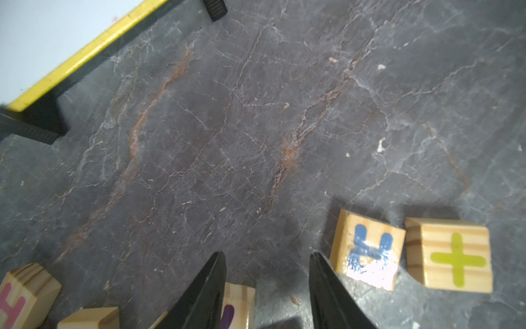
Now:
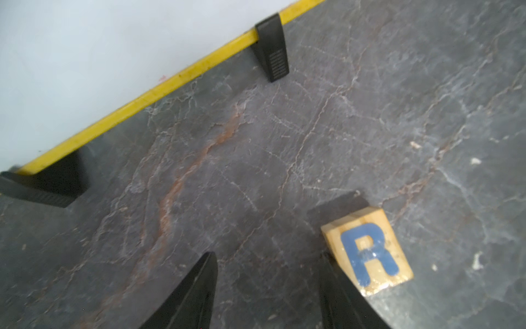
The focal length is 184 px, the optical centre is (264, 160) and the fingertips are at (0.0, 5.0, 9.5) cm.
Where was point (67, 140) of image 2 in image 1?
[42, 79]
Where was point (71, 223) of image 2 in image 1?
[59, 159]
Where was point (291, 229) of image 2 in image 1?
[235, 140]
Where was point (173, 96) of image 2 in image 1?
[133, 44]
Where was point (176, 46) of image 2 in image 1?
out of view
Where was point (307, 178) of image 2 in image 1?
[246, 98]
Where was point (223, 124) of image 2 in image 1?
[176, 63]
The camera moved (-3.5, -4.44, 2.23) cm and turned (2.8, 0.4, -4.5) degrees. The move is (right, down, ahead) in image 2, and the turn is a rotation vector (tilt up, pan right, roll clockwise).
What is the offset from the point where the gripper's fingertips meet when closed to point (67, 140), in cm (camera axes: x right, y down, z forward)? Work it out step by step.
Match in image 1: (42, 79)
Lens distortion: small
Without the rotation = (42, 79) rotated by (-2.8, -0.4, 4.5) degrees = (50, 72)
Shift in y = 72 − 140 = -68 px
Pixels from centre = 72 − 160 = -88 px
Depth = (focal length × move down − pixels from centre × move ahead) ÷ shift = (184 × (-4.44) − (-88) × 2.23) ÷ (-68) = (-816.96 − (-196.24)) ÷ (-68) = -620.72 ÷ (-68) = 9.1 cm
Right of the camera = (x − centre x) × depth ÷ focal length = (67 − 264) × 9.1 ÷ 184 = -9.7 cm
Down from the camera = (y − centre y) × depth ÷ focal length = (140 − 160) × 9.1 ÷ 184 = -1.0 cm
From the fingertips = (right, down, depth) − fingertips = (-9.7, -1.0, 9.1) − (0.0, 5.0, 9.5) = (-9.7, -6.0, -0.4) cm
Is that point where the fingertips would close? no
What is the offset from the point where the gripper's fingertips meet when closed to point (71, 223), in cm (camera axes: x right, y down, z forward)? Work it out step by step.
Match in image 1: (59, 159)
Lens distortion: small
Without the rotation = (59, 159) rotated by (-2.8, -0.4, 4.5) degrees = (57, 152)
Shift in y = 152 − 223 = -71 px
Pixels from centre = 152 − 160 = -8 px
Depth = (focal length × move down − pixels from centre × move ahead) ÷ shift = (184 × (-4.44) − (-8) × 2.23) ÷ (-71) = (-816.96 − (-17.84)) ÷ (-71) = -799.12 ÷ (-71) = 11.3 cm
Right of the camera ≈ -11.9 cm
Down from the camera ≈ 3.7 cm
From the fingertips = (right, down, depth) − fingertips = (-11.9, 3.7, 11.3) − (0.0, 5.0, 9.5) = (-11.9, -1.3, 1.8) cm
Is that point where the fingertips would close? no
